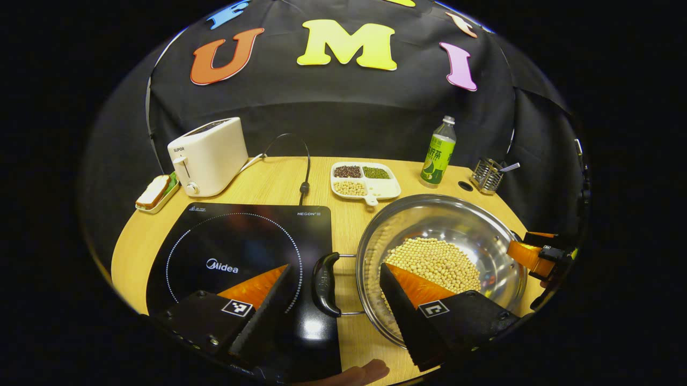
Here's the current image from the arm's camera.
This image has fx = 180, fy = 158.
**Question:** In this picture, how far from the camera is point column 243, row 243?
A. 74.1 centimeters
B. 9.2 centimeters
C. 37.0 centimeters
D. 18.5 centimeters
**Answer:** D. 18.5 centimeters

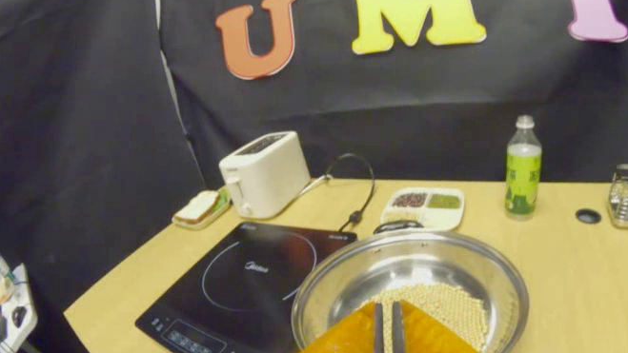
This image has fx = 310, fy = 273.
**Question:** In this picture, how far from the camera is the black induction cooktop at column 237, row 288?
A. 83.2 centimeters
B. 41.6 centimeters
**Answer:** B. 41.6 centimeters

